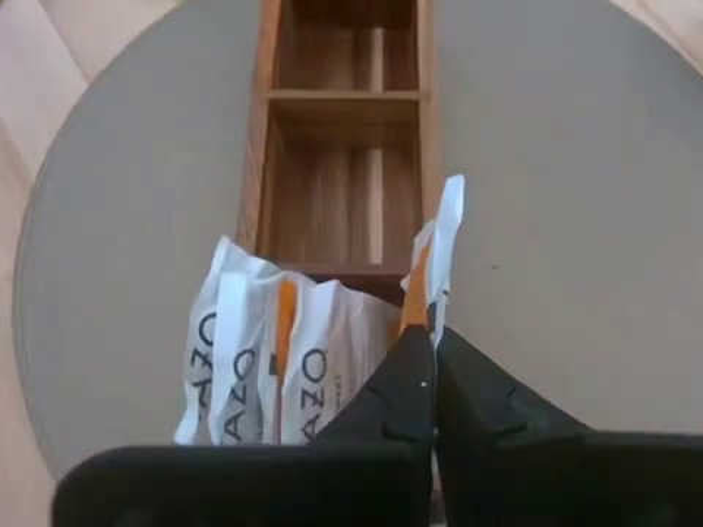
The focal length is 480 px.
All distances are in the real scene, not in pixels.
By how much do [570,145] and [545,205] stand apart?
39 millimetres

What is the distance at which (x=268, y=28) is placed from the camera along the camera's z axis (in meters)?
0.212

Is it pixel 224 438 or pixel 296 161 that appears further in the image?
pixel 296 161

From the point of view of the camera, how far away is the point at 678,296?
8.47 inches

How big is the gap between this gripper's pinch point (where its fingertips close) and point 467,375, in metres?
0.031

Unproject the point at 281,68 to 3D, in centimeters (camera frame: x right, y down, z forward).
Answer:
(-3.2, -9.0, 22.2)

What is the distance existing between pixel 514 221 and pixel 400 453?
0.213 meters

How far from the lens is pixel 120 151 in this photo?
0.821 feet

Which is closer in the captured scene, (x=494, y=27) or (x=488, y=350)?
(x=488, y=350)

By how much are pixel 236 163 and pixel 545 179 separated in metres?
0.158

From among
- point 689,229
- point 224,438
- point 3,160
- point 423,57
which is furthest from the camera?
point 3,160

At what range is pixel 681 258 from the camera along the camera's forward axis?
0.221 m

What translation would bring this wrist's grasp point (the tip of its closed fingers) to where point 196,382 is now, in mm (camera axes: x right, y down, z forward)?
(-62, 16, 33)

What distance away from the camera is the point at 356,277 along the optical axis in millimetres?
171

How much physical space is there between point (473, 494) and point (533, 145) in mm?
215

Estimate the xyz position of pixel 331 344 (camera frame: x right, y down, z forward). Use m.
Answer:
(-0.006, 0.024, 0.143)

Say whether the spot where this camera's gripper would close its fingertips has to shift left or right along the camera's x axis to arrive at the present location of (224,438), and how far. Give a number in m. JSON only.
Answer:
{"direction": "left", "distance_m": 0.053}

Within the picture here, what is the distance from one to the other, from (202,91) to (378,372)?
228 millimetres

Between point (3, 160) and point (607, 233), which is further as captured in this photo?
point (3, 160)

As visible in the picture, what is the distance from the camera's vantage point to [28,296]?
0.227m

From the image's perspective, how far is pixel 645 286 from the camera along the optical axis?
0.217 m

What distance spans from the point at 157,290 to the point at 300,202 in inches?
3.07

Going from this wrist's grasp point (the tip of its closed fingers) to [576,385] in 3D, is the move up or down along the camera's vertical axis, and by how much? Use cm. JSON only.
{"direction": "down", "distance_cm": 3.5}

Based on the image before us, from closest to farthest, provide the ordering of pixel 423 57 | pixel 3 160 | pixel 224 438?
1. pixel 224 438
2. pixel 423 57
3. pixel 3 160

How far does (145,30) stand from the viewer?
27.5cm

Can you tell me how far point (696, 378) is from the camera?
0.665 feet

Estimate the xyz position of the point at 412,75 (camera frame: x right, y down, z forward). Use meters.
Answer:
(0.030, -0.091, 0.229)
